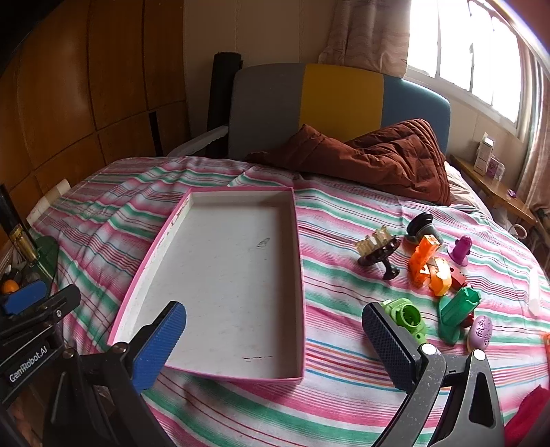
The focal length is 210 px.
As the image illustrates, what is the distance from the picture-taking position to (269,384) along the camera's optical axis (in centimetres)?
15.4

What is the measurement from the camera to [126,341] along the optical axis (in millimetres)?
168

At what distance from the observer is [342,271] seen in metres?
0.26

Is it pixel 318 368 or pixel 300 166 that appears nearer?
pixel 318 368

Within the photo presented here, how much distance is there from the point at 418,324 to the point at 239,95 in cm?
115.1

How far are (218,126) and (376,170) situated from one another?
990 millimetres

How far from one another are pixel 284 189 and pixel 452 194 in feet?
1.75

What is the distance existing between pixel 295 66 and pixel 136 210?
36.91 inches

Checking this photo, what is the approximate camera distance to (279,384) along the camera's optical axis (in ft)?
0.49

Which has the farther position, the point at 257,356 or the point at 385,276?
the point at 385,276

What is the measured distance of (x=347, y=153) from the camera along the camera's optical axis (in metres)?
0.41

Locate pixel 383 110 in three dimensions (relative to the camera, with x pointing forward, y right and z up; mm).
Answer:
(716, 489, 578)

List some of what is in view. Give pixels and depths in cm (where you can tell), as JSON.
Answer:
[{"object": "orange blocky toy", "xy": [424, 258], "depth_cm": 24.0}, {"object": "lilac patterned egg", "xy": [479, 331]}, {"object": "light green round-mouthed toy", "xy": [407, 314], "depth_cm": 17.6}]

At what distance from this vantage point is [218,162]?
0.53 meters

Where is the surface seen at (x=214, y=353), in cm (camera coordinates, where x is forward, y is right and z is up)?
(17.5, -5.6, -10.7)

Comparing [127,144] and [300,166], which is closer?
[300,166]

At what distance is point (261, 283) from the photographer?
239mm

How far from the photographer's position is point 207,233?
0.31 meters
